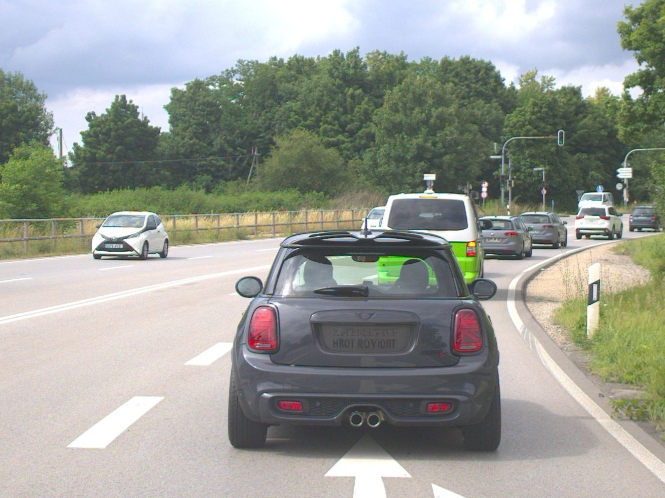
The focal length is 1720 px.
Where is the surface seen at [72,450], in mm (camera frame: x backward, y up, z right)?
(-11024, -1290, -1674)

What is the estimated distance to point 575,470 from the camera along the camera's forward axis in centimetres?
1061

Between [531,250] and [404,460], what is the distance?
4541cm

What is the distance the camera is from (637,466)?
10743 mm

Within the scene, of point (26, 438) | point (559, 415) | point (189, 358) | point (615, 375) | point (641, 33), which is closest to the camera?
point (26, 438)

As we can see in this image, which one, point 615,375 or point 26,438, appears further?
point 615,375

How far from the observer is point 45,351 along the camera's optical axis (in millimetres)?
18501

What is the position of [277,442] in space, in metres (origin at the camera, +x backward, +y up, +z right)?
(-10.78, -1.21, -0.34)

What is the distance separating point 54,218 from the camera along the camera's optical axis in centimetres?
6698

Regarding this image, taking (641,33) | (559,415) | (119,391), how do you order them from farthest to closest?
(641,33)
(119,391)
(559,415)

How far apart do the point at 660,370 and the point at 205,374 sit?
4.22 m

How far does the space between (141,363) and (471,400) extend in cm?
787

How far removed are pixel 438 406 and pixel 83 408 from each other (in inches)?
164

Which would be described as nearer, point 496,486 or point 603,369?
point 496,486

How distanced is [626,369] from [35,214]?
51854 mm

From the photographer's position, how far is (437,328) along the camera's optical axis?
10149mm

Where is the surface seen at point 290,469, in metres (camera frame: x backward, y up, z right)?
(-10.40, -1.33, -0.25)

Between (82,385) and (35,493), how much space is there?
5804 mm

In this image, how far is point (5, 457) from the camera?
10.8 m

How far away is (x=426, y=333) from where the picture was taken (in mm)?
10108

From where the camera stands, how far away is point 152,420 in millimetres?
12722

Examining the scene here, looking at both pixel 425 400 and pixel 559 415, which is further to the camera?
pixel 559 415

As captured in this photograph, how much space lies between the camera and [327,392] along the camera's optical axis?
33.1 ft
